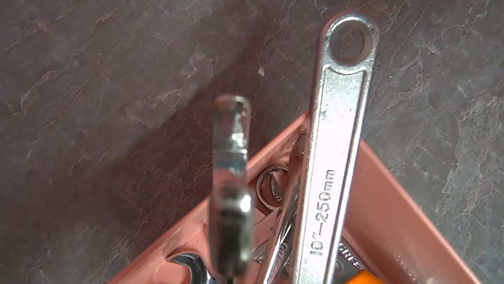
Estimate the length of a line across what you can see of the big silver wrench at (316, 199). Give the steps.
True span ~ 2.3 cm
Opposite edges: (300, 197), (346, 204)
Span in the image = sqrt((346 - 300)**2 + (204 - 197)**2) = 47 px
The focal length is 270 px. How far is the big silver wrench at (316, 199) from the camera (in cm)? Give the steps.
Depth = focal length * true span / span in the image = 270 * 2.3 / 47 = 13.2 cm
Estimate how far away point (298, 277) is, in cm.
15.0
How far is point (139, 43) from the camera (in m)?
0.235
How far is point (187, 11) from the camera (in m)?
0.242
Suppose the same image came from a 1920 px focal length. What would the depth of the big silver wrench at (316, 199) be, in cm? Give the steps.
Depth = focal length * true span / span in the image = 1920 * 2.3 / 47 = 94.0 cm
